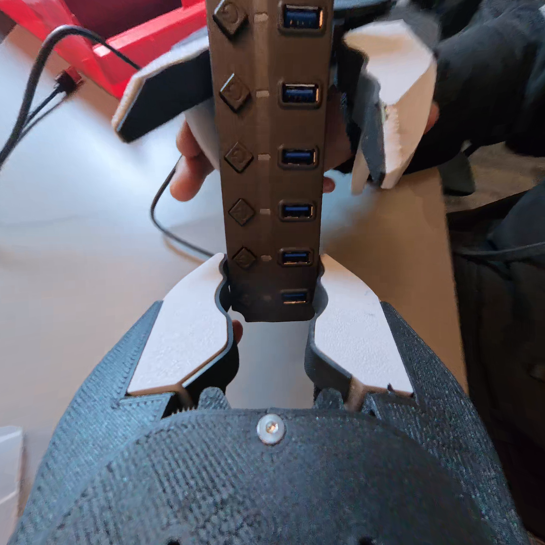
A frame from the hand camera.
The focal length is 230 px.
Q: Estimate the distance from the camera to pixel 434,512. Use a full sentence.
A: From the look of it, pixel 434,512 is 3.9 cm from the camera.
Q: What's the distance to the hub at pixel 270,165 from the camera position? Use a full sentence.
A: Relative to the camera, the hub at pixel 270,165 sits at a depth of 9.8 cm.
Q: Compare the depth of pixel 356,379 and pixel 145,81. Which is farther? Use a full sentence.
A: Comparing pixel 145,81 and pixel 356,379, the more distant object is pixel 145,81.
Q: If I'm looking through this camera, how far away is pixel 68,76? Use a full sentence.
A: The z-distance from the camera to pixel 68,76 is 26.0 cm.
